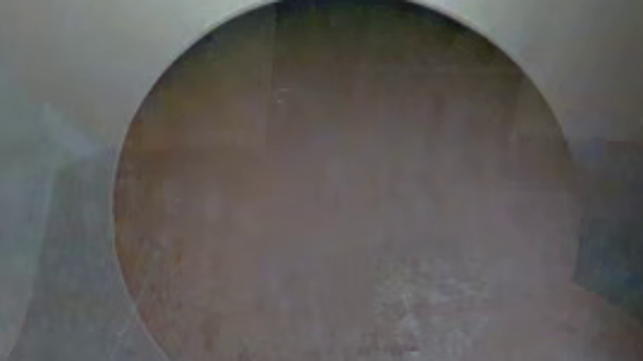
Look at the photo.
| sensor-to-pixel (125, 27) distance | 74mm |
| pixel (201, 151) observed depth | 77mm |
| pixel (49, 278) range from camera | 81mm |
| pixel (49, 278) to pixel (424, 65) straight line | 44mm |
| pixel (125, 27) ↔ pixel (235, 266) distance | 26mm |
| Euclidean pixel (201, 151)–pixel (364, 314) | 24mm |
| camera range to pixel (424, 65) | 75mm |
